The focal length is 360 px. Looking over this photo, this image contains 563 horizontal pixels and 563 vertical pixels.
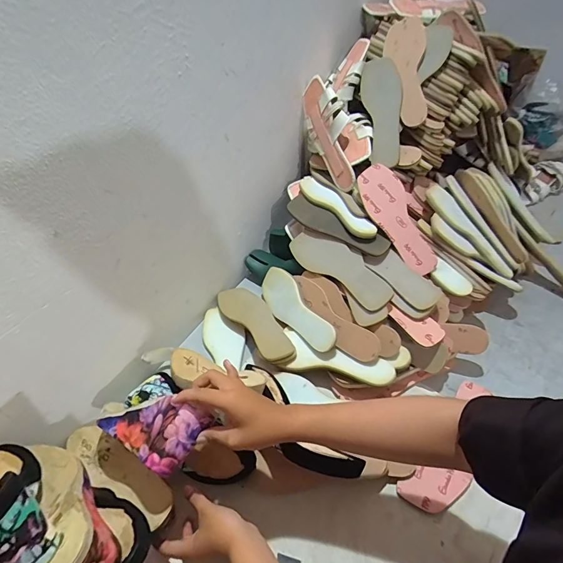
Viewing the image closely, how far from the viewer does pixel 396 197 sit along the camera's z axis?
0.702 m

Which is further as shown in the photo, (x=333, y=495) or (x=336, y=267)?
(x=336, y=267)

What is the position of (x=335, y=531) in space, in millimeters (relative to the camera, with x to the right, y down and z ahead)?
(76, 352, 503)

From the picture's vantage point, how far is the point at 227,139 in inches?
24.59

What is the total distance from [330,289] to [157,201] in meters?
0.345

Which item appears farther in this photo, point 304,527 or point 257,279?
point 257,279

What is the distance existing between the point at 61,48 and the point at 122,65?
0.071 metres

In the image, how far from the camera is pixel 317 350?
63.6 centimetres

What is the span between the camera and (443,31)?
656 millimetres

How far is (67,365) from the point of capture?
520 mm

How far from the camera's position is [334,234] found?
712 millimetres

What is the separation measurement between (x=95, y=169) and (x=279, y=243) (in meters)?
0.465

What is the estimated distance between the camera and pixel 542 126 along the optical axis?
1013 millimetres

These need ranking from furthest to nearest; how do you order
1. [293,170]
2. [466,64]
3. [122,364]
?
[293,170] > [466,64] > [122,364]

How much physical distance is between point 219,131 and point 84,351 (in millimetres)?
413

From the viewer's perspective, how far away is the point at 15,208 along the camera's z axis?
14.88 inches

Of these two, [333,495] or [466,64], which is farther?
[466,64]

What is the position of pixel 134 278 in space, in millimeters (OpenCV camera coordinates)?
(-231, -5, 564)

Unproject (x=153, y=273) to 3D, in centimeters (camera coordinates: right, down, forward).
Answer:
(-21.3, -1.3, 59.5)

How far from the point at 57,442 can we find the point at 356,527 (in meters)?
0.464

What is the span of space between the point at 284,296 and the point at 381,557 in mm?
437

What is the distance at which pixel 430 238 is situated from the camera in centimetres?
68.6

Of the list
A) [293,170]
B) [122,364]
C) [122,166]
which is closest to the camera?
[122,166]
